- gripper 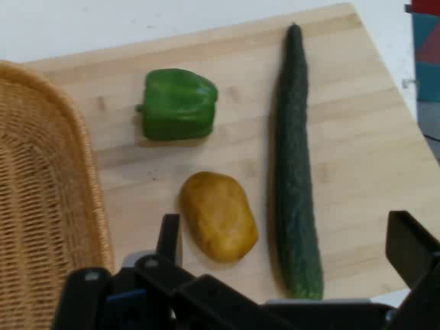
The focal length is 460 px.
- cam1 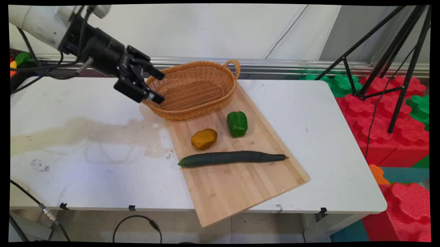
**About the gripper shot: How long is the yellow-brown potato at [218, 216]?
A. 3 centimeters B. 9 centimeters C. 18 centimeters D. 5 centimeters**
B

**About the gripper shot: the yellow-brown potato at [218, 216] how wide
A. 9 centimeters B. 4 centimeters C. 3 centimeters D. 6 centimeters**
D

